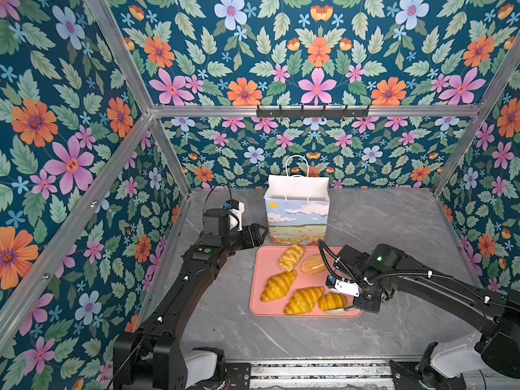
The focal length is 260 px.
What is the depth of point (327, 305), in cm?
85.0
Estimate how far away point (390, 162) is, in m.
1.158
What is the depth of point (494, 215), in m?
0.918
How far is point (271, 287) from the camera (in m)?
0.893
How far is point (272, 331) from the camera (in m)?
0.855
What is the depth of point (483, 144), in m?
0.967
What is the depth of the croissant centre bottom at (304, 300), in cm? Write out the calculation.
Opposite edges: (302, 287), (305, 313)
Physical span ≈ 8.3 cm
Span in the image = √((305 − 302)² + (313 − 287)²) = 26 px
Depth = focal length × physical span ÷ span in the image = 260 × 8.3 ÷ 26 = 83.0 cm
